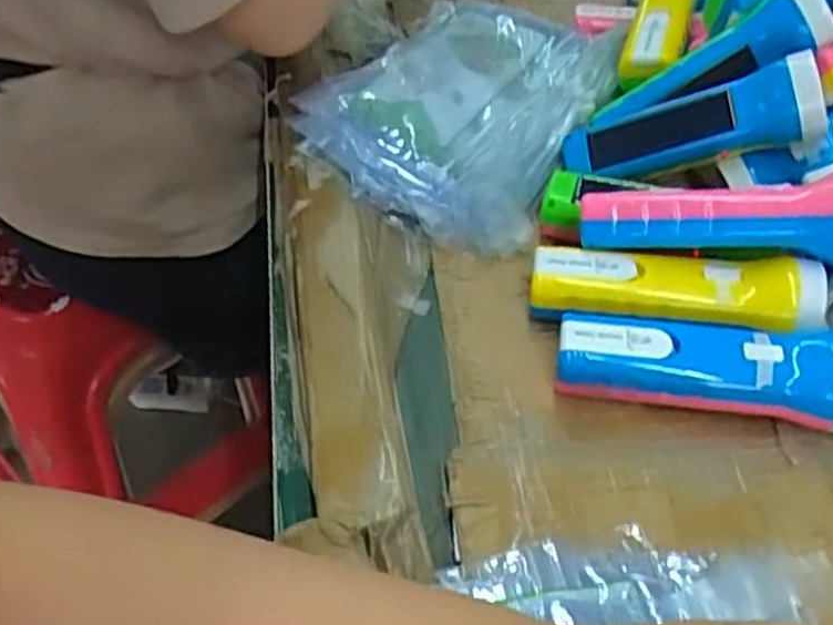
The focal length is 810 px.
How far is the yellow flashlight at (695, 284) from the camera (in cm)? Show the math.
Edge pixels: (529, 282), (827, 295)
Actual span ≈ 17.0 cm
Apparent span = √((827 - 529)² + (295 - 282)²) = 298 px
Distance from the camera = focal length · actual span / apparent span = 810 · 17.0 / 298 = 46.2 cm
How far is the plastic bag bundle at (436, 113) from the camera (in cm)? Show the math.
Edge pixels: (293, 98), (532, 231)
Actual span ≈ 19.8 cm
Apparent span = √((532 - 293)² + (231 - 98)²) = 274 px
Distance from the camera = focal length · actual span / apparent span = 810 · 19.8 / 274 = 58.5 cm
